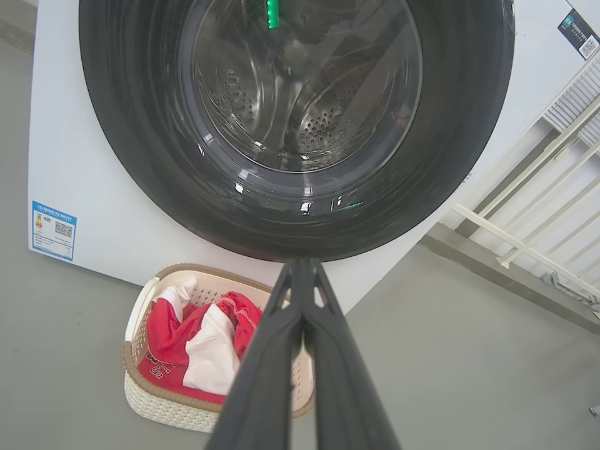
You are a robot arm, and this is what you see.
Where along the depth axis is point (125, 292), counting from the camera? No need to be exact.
549 millimetres
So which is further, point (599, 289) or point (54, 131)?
Point (599, 289)
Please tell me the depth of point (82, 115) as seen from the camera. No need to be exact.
384 millimetres
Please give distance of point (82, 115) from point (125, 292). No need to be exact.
314 millimetres
